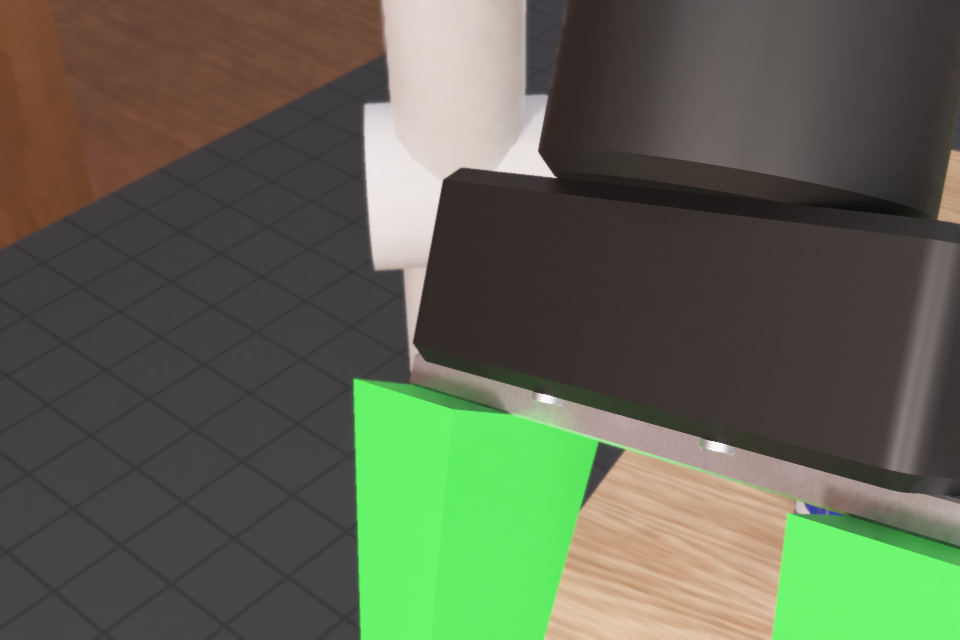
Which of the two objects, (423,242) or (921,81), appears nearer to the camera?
(921,81)

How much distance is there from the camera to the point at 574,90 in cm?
20.4

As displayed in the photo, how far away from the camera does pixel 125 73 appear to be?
101.68 inches

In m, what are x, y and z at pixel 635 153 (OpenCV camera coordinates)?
(0.021, -0.022, 0.193)

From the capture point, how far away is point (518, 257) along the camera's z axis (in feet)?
0.74

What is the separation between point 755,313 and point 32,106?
1342 mm

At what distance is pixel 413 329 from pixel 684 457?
311 millimetres

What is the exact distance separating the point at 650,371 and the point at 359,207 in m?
0.56

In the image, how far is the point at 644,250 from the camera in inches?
8.07

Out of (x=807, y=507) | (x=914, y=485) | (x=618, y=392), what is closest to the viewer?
(x=914, y=485)

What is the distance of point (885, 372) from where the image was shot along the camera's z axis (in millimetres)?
174

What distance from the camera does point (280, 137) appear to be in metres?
0.81

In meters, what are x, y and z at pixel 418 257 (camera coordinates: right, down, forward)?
(-0.020, -0.021, 0.479)

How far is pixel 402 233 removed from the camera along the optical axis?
1.542ft

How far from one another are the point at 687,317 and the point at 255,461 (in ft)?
1.39

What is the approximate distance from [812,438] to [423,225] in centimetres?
29.8

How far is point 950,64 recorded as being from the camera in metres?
0.20

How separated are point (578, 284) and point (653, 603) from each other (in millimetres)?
340

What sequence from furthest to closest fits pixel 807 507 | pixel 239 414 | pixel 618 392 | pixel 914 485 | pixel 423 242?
pixel 239 414, pixel 807 507, pixel 423 242, pixel 618 392, pixel 914 485

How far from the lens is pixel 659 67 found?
0.630ft

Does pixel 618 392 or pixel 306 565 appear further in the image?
pixel 306 565

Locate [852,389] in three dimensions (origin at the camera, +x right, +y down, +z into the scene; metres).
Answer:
(0.046, 0.009, 0.177)

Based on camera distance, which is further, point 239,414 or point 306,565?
point 239,414
